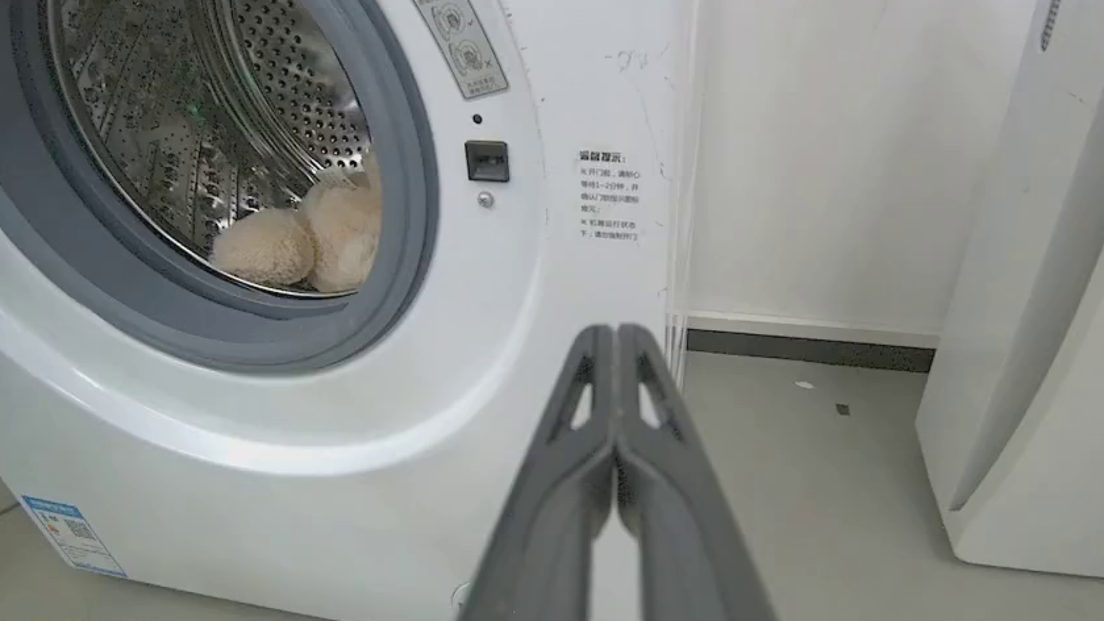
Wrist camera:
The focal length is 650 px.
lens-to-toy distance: 552 mm
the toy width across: 79 mm
